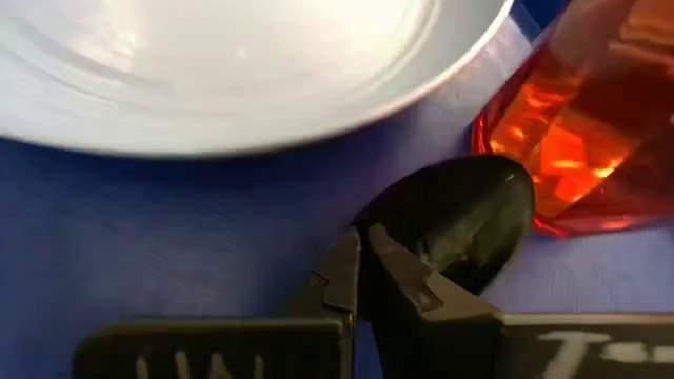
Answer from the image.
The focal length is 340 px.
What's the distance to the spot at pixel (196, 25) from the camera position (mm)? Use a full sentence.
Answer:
The spot at pixel (196, 25) appears at a camera distance of 145 millimeters.
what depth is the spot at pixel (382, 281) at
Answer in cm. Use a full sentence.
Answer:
The spot at pixel (382, 281) has a depth from the camera of 8.1 centimeters.
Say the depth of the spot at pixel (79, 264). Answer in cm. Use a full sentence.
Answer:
Measured from the camera, the spot at pixel (79, 264) is 10.6 centimeters away.
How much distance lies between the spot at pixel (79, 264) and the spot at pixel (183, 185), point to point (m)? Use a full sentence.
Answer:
The distance from the spot at pixel (79, 264) to the spot at pixel (183, 185) is 0.039 meters.
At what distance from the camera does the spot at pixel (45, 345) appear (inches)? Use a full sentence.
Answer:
From the lens, the spot at pixel (45, 345) is about 3.8 inches away.
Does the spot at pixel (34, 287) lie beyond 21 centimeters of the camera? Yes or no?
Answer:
No.
